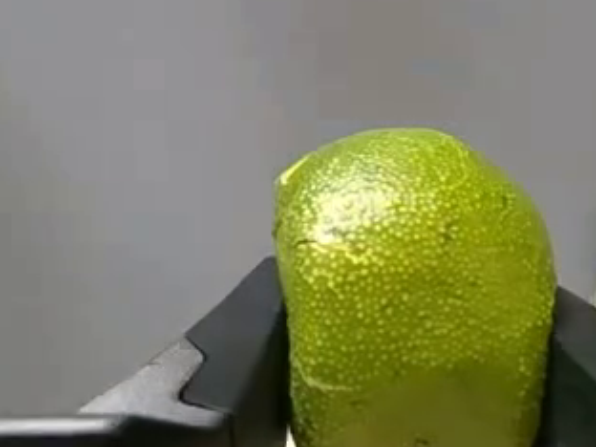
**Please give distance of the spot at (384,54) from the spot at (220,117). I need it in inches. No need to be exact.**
3 inches

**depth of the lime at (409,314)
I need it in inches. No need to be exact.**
3 inches

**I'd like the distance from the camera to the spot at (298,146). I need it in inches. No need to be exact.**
10 inches

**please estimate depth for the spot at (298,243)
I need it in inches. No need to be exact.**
3 inches

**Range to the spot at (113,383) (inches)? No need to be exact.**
13 inches

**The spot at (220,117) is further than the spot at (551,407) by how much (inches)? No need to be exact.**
7 inches

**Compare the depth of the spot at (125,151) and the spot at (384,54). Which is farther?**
The spot at (125,151)

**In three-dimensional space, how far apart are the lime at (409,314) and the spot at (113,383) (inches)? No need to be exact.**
11 inches

